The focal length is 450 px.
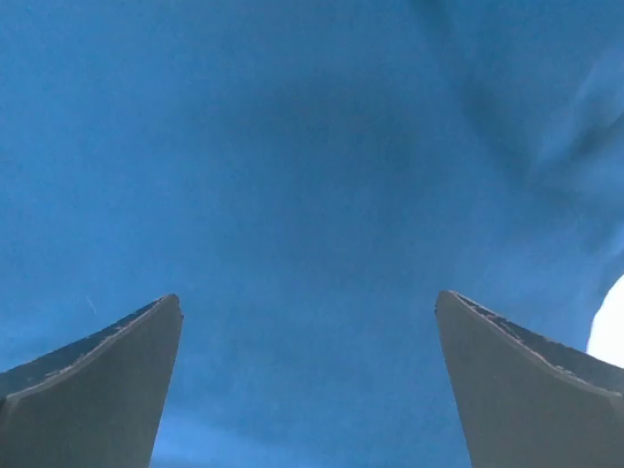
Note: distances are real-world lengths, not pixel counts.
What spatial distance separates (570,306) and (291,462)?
0.23 metres

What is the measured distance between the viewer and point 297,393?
0.31 meters

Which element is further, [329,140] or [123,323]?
[329,140]

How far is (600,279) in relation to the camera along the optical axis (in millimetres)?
252

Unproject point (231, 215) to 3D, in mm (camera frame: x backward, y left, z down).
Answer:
(-284, 51, -11)

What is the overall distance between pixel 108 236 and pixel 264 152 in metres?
0.12

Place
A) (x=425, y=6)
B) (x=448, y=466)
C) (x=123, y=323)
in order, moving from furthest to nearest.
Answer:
(x=448, y=466)
(x=425, y=6)
(x=123, y=323)

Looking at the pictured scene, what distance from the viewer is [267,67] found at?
0.25 metres

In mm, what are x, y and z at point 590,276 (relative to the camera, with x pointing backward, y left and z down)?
(-253, -158, 24)

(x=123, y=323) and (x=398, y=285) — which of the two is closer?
(x=123, y=323)

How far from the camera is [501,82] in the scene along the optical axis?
233 millimetres

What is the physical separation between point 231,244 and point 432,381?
0.520ft

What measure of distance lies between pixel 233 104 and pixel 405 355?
0.620ft

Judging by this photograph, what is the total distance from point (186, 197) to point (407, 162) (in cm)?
13.7

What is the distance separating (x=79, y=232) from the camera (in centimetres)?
30.2

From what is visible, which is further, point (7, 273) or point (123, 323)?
point (7, 273)

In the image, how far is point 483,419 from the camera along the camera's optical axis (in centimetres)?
11.0

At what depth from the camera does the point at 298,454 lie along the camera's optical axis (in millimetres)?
331

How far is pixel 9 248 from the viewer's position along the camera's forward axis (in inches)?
12.42

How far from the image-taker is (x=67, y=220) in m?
0.30

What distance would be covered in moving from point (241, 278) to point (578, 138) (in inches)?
8.24

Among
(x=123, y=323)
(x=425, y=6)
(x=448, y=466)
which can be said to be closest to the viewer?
(x=123, y=323)

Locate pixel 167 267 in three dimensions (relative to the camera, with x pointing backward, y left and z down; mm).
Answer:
(-299, 97, 22)
